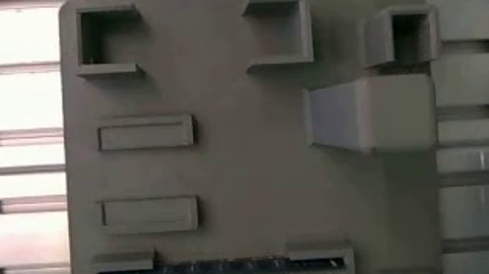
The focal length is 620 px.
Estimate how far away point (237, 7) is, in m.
0.365
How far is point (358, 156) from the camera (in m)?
0.364
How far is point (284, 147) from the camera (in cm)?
36.3
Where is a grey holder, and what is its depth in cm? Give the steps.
Pixel: (402, 38)
Endpoints: (362, 37), (438, 34)
Size in pixels = √((438 - 362)² + (37 - 34)²) = 76 px
Actual size ≈ 4.3 cm
Distance from the camera = focal length · actual size / size in pixels = 620 · 4.3 / 76 = 35.1 cm
